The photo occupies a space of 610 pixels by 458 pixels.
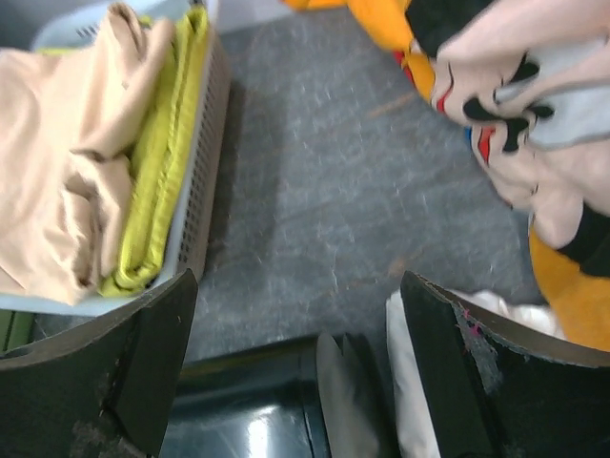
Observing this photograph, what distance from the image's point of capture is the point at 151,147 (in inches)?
12.60

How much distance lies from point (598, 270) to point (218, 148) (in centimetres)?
36.8

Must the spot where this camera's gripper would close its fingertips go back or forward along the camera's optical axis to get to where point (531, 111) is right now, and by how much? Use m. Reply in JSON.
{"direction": "forward", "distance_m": 0.070}

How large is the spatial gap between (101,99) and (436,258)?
34.5 centimetres

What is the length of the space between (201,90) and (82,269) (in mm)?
188

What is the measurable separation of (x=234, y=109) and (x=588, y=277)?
39.8cm

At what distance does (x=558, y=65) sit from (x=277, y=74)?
334 millimetres

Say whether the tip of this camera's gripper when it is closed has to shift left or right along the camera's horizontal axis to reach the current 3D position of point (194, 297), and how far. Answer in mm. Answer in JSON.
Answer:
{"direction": "left", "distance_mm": 42}

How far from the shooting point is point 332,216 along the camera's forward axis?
0.386m

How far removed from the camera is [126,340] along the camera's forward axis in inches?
3.53

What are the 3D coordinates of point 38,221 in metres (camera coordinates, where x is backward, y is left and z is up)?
(-0.335, 0.240, 0.007)

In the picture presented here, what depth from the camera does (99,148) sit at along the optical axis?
29.4 cm

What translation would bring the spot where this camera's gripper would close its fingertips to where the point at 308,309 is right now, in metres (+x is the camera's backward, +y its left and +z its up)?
(-0.218, -0.007, -0.058)

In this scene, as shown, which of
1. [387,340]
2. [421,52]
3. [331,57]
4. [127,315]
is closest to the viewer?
[127,315]

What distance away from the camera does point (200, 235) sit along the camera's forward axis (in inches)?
15.28

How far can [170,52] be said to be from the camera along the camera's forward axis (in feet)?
1.085

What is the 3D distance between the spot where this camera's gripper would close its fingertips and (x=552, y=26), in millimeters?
179

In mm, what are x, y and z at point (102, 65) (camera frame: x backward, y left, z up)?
(-346, 188, 154)

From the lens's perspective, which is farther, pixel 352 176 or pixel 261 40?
pixel 261 40

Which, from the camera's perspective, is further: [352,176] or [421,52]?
[352,176]

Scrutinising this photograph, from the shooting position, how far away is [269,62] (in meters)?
0.468

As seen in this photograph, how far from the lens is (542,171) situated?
247 millimetres

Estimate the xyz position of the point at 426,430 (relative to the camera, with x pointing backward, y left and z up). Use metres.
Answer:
(-0.266, -0.089, -0.144)

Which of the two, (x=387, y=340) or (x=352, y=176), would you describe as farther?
(x=352, y=176)

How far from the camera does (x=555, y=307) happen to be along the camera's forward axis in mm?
258

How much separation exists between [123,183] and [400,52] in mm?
291

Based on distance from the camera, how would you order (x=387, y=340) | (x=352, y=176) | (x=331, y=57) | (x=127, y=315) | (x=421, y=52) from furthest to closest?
1. (x=331, y=57)
2. (x=352, y=176)
3. (x=387, y=340)
4. (x=421, y=52)
5. (x=127, y=315)
